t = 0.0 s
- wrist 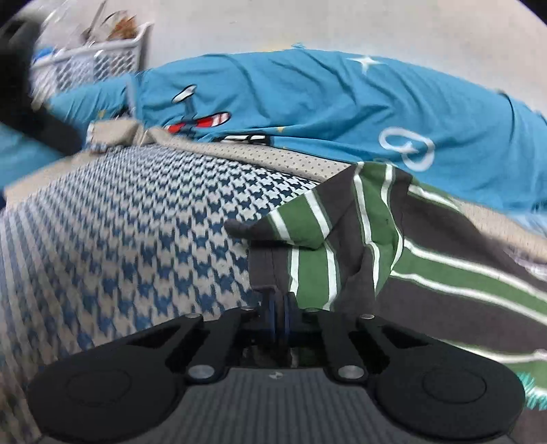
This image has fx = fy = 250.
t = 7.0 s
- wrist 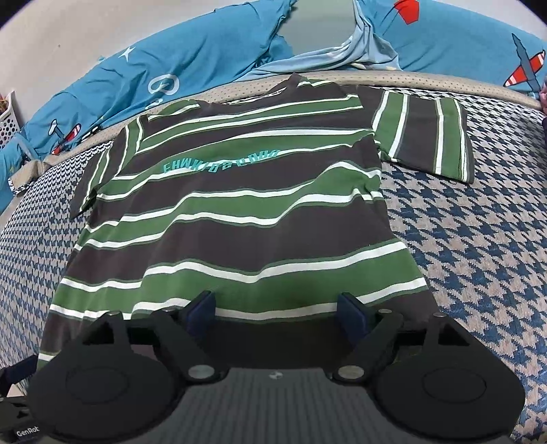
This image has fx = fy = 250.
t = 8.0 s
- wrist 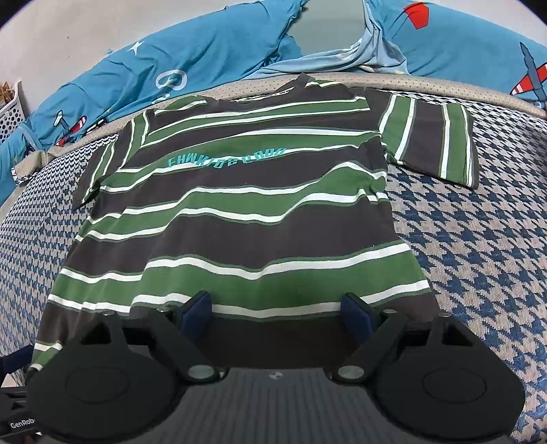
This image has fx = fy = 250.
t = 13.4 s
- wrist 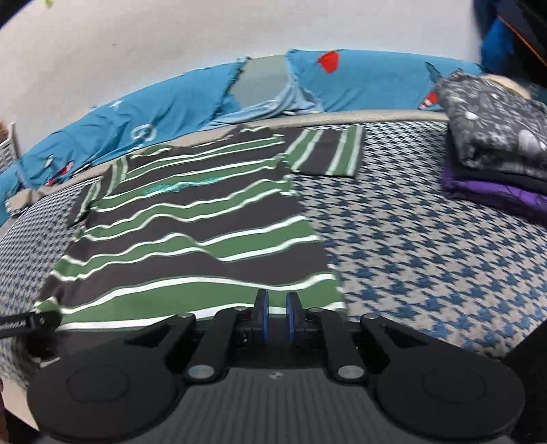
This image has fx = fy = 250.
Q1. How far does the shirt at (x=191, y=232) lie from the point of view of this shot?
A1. About 28.5 cm from the camera.

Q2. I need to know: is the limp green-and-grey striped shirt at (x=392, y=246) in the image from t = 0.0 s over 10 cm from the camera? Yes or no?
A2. yes

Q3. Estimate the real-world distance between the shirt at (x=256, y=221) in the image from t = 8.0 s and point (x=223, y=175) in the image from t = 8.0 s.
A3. Straight line: 7.7 cm.

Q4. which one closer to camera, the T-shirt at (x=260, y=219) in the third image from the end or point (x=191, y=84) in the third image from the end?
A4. It looks like the T-shirt at (x=260, y=219) in the third image from the end is nearer.

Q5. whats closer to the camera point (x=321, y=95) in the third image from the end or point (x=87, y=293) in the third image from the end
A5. It's point (x=87, y=293) in the third image from the end.

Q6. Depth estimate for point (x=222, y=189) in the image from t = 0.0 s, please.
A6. Looks like 28.9 cm.

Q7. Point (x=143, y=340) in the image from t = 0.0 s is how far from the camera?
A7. The depth is 7.0 cm.

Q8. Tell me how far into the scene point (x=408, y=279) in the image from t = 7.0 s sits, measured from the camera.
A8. Somewhere near 15.0 cm.

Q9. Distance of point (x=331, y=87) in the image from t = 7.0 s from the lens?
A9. I'd estimate 31.7 cm.

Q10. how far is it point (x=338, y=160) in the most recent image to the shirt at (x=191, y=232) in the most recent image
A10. approx 23.2 cm

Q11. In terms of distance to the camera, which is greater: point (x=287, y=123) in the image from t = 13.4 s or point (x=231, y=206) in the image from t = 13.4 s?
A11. That's point (x=287, y=123) in the image from t = 13.4 s.

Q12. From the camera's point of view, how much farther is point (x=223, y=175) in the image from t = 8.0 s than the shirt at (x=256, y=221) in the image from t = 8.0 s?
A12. Point (x=223, y=175) in the image from t = 8.0 s is 4.3 cm farther back.

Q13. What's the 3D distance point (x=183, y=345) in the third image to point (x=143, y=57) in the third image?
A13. About 55.7 cm.

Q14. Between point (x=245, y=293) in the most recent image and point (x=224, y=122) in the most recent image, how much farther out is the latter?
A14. by 33.7 cm

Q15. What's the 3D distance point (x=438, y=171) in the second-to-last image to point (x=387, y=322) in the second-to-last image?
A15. My estimate is 19.9 cm.

